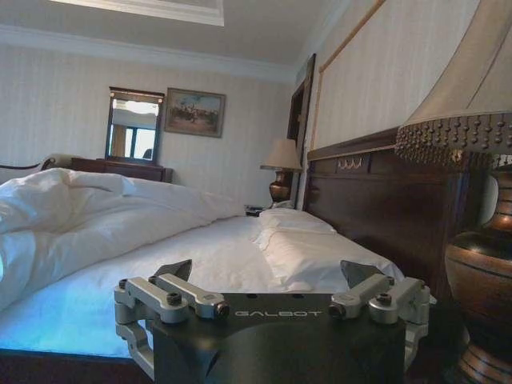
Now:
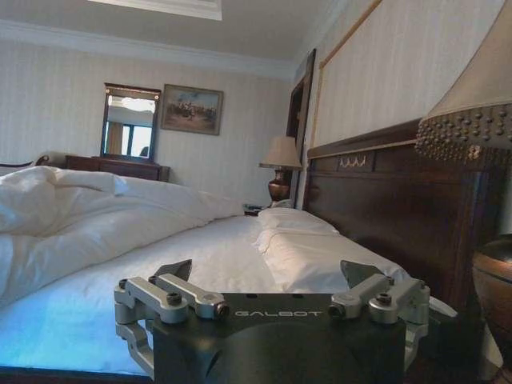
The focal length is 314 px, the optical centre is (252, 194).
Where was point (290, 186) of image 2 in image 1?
[290, 187]
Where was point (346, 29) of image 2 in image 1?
[344, 35]
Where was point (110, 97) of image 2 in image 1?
[115, 100]
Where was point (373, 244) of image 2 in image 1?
[368, 242]
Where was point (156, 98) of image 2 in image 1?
[159, 101]
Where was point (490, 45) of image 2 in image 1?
[454, 65]
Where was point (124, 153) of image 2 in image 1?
[127, 155]
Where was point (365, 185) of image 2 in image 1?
[361, 186]
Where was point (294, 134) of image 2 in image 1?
[294, 136]
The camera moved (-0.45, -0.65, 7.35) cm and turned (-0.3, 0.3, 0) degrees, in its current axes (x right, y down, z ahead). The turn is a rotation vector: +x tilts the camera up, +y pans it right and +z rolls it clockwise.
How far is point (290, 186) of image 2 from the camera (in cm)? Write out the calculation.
Same point in image 1: (290, 187)
Lens distortion: small
Corrected for the turn = (290, 187) rotated by (0.3, -0.3, 0) degrees = (288, 185)
Parallax in x = 288 - 290 = -2 px, too small to triangulate
Estimated depth ≈ 313.3 cm
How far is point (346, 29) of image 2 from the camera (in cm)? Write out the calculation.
Same point in image 1: (344, 35)
Lens distortion: small
Corrected for the turn = (344, 35) rotated by (0.3, -0.3, 0) degrees = (342, 33)
Parallax in x = 342 - 346 = -4 px, too small to triangulate
Estimated depth ≈ 225.4 cm
